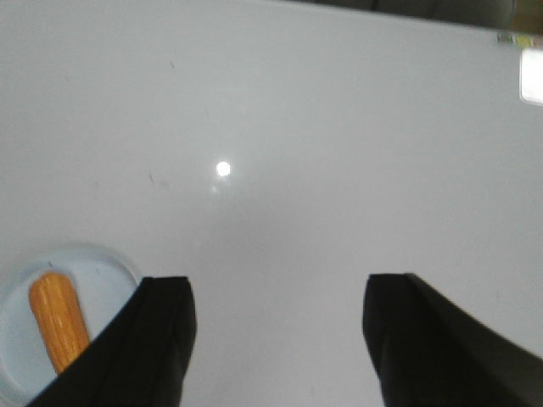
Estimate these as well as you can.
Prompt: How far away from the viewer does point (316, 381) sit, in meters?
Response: That's 0.465 m.

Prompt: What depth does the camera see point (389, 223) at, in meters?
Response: It's 0.540 m away.

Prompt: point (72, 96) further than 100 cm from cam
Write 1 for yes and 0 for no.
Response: 0

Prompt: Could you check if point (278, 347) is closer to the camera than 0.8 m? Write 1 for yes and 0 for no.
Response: 1

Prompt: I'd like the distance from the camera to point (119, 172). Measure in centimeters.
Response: The camera is 57.7 cm from point (119, 172).

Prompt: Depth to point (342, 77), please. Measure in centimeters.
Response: Somewhere near 63.9 cm.

